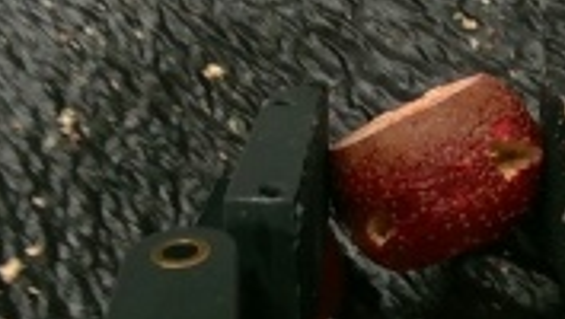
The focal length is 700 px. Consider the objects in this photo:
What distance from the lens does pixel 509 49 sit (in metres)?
0.131

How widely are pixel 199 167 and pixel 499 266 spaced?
6.9cm

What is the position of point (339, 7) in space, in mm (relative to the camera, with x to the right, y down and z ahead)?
(13, -35, 157)

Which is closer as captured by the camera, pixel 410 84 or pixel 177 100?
pixel 410 84

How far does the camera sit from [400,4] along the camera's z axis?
5.90 inches

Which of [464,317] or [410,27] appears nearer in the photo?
[464,317]

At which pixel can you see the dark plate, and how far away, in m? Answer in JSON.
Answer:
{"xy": [106, 11], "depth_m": 0.186}

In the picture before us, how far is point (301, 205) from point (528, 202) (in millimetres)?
34

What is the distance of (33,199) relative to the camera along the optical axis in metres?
0.166

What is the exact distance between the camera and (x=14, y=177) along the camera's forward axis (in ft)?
0.564

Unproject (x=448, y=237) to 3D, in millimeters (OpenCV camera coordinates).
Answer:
(22, 10, 89)

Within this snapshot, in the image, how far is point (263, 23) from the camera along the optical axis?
0.542ft

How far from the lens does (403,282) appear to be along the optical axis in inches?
4.71

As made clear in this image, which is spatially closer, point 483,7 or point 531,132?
point 531,132

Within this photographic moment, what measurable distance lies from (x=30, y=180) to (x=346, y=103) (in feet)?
0.251

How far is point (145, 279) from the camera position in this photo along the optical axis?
0.222 feet

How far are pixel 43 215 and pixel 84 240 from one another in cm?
1.5

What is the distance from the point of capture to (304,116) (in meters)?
0.093
